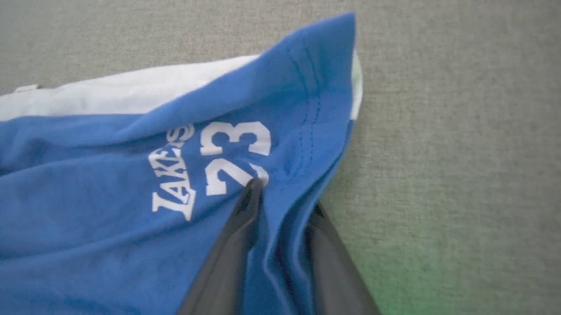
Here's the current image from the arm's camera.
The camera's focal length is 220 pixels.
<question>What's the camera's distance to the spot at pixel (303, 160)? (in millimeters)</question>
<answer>91</answer>
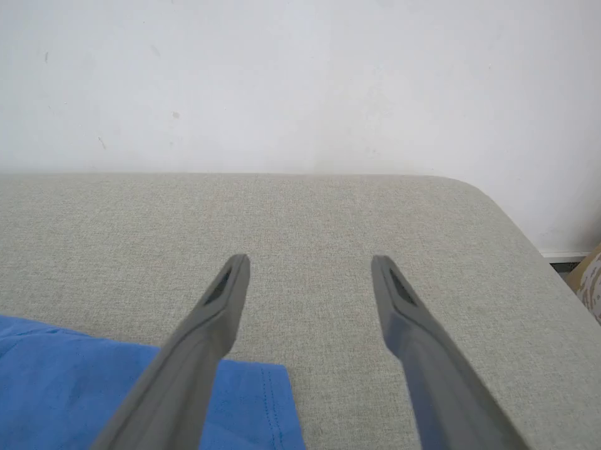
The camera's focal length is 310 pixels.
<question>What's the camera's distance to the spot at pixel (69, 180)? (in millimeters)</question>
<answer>413</answer>
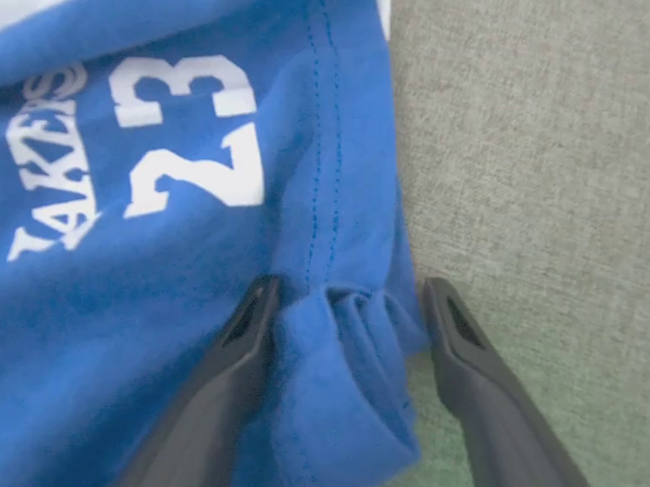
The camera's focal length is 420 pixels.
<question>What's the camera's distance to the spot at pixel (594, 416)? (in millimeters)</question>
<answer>83</answer>
